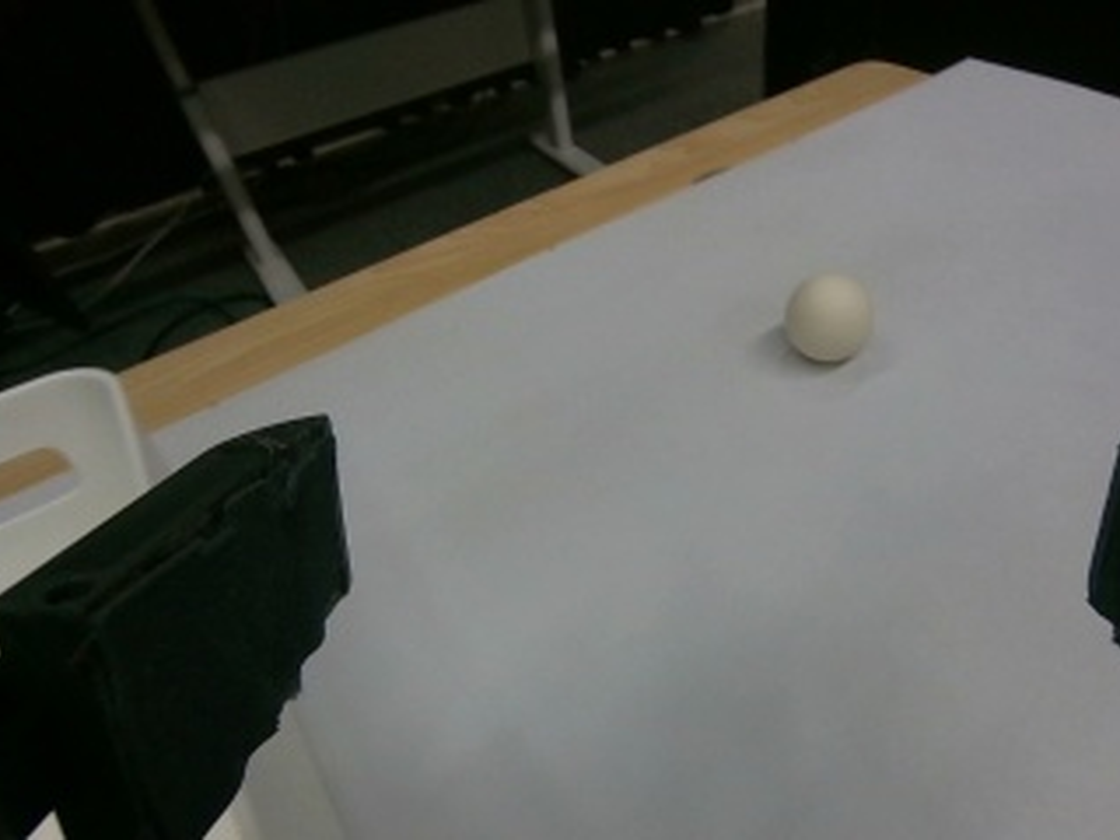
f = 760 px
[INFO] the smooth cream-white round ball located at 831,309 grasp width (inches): 1.5
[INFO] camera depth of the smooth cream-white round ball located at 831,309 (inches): 13.2
